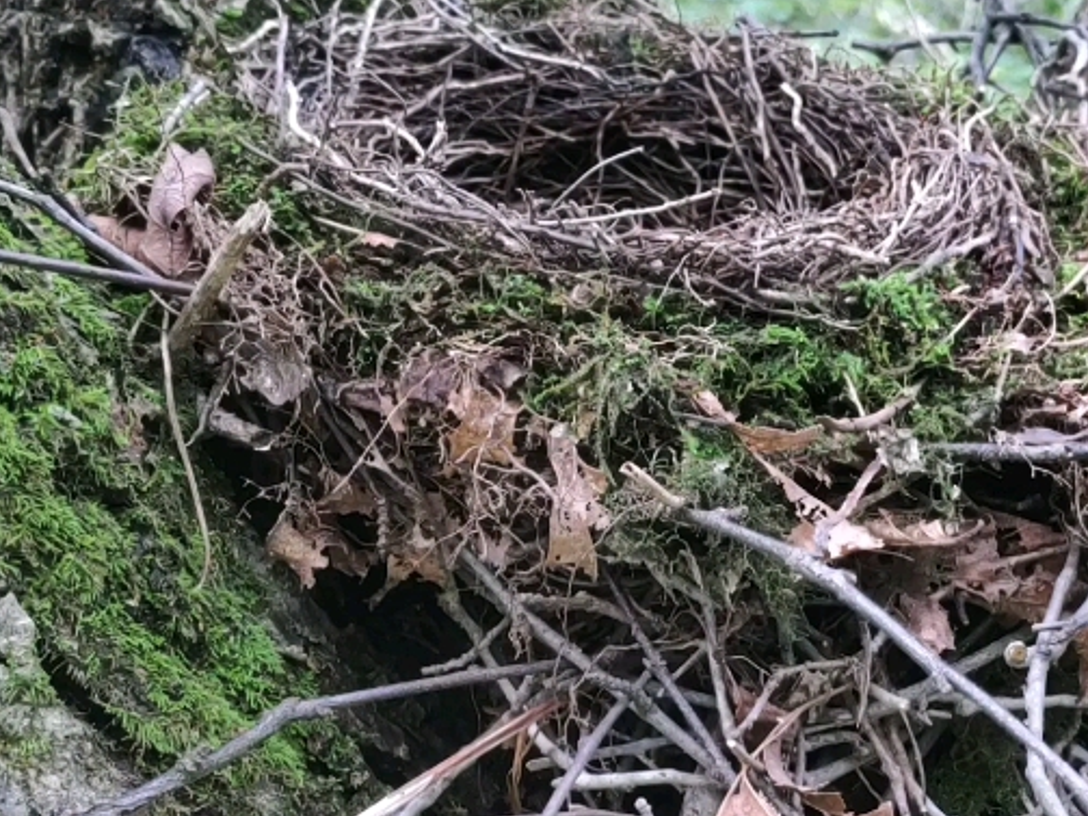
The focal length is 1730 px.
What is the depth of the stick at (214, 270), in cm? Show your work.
Edge pixels: (263, 201), (171, 351)
Real size ≈ 4.6 cm
Apparent size = √((263 − 171)² + (351 − 201)²) = 176 px
Distance = focal length × real size / apparent size = 1730 × 4.6 / 176 = 45.2 cm
